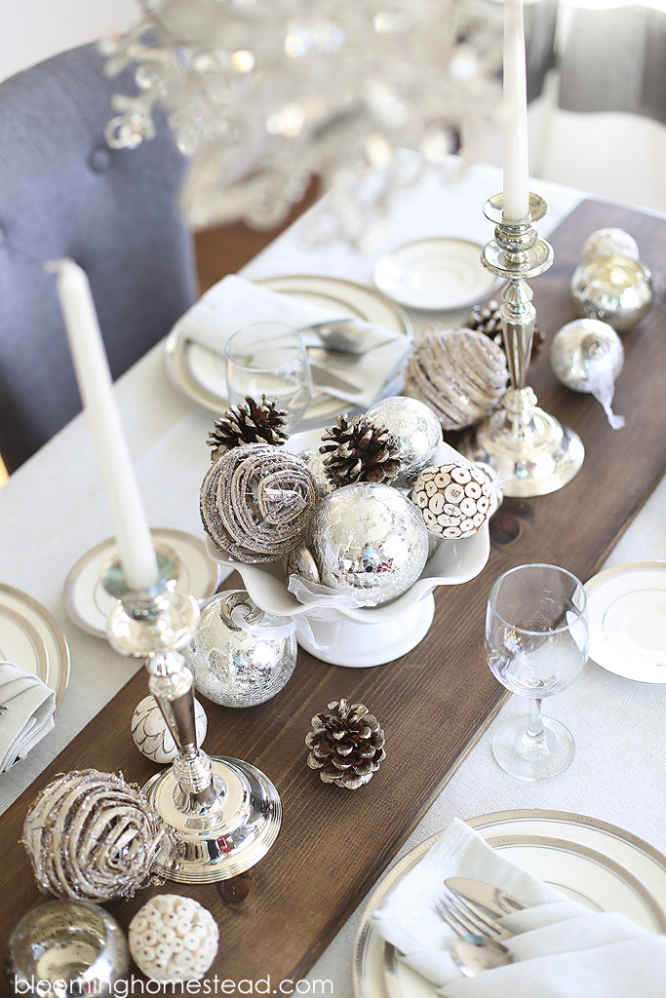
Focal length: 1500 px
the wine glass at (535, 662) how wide about 2.9 in
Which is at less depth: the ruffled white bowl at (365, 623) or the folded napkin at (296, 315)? the ruffled white bowl
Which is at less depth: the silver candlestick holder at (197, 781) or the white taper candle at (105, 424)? the white taper candle
